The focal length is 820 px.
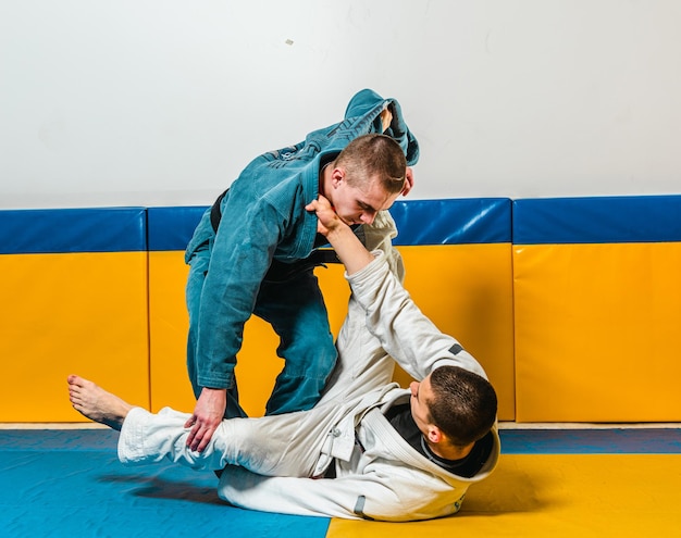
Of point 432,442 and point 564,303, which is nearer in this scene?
point 432,442

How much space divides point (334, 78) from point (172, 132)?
28.4 inches

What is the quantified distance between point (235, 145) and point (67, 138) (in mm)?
742

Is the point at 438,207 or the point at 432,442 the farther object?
the point at 438,207

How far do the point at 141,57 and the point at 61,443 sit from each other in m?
1.62

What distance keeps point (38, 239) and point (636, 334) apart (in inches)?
94.5

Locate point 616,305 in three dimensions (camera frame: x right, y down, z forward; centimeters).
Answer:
(106, 14, 315)

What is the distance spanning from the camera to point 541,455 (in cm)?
271

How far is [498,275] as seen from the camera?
3.20 metres

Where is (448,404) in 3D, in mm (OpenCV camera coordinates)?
(262, 329, 1979)

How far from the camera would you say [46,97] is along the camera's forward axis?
3537 millimetres

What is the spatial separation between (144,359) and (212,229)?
104cm

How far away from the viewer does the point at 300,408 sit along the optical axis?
7.91 feet

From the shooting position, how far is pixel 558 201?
10.4 ft

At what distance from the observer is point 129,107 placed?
3486mm

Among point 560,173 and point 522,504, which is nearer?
point 522,504

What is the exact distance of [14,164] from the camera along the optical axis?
3.57m

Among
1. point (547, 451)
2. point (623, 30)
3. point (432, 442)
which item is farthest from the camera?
point (623, 30)

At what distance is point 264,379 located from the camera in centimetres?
325

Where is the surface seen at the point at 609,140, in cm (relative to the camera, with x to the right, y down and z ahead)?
(109, -52, 332)

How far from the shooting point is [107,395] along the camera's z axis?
2.44 m

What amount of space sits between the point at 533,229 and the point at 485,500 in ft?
4.01

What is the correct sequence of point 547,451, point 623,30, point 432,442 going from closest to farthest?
1. point 432,442
2. point 547,451
3. point 623,30
